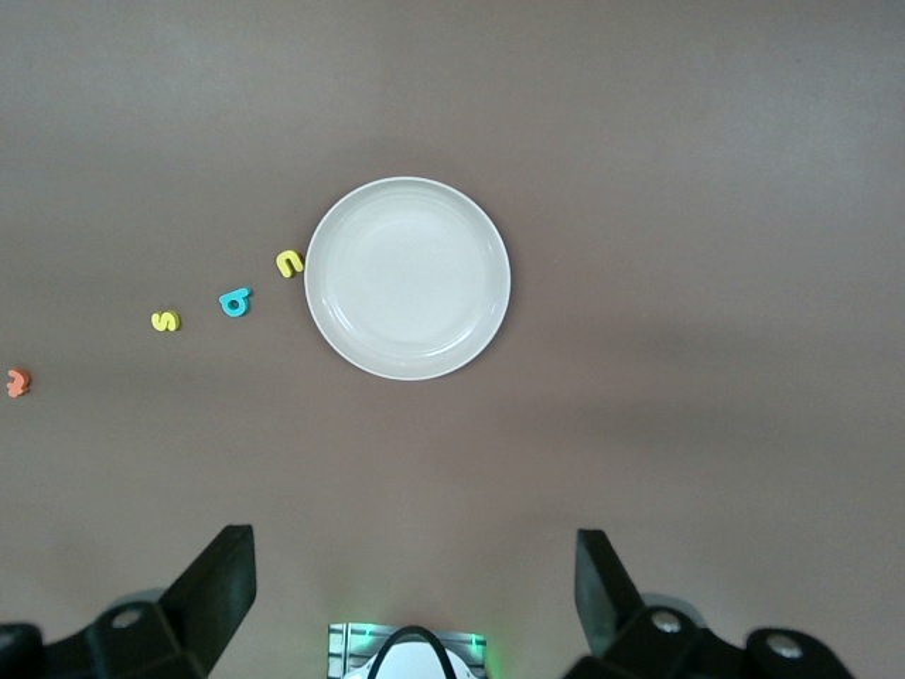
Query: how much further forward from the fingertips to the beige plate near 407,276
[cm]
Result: 39.7cm.
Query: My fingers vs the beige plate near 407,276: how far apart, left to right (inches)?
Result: 1.3in to the left.
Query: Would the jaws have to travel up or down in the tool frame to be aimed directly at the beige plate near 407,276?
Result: Up.
